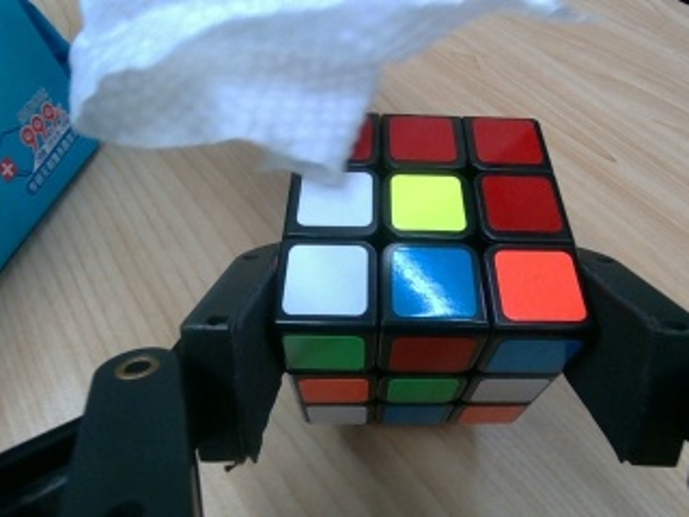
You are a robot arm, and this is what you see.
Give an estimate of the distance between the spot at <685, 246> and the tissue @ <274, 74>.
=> 18.7cm
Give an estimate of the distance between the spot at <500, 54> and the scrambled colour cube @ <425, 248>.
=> 23.7cm
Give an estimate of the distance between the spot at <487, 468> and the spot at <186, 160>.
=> 17.1cm
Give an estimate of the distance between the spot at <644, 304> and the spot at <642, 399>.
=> 1.4cm
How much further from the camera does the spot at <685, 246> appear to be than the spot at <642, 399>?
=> 12.0cm
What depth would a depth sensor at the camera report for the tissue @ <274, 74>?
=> 7.9cm
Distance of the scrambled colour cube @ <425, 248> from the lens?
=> 8.0cm
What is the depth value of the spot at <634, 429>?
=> 6.5cm
